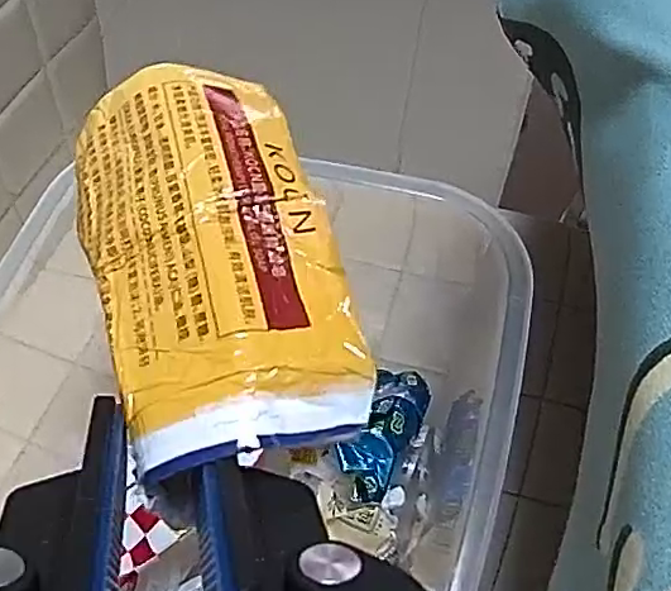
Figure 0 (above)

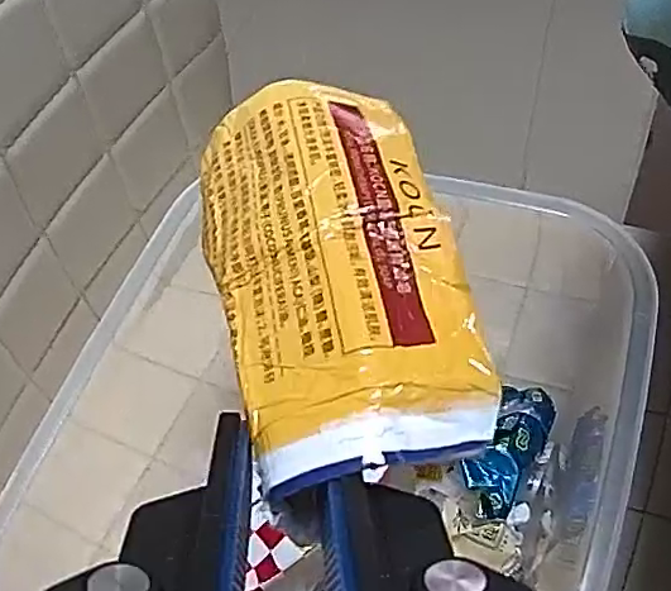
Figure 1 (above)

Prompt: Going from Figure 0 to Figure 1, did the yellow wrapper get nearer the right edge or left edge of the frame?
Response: right edge

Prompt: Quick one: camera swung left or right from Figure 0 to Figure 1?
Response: left

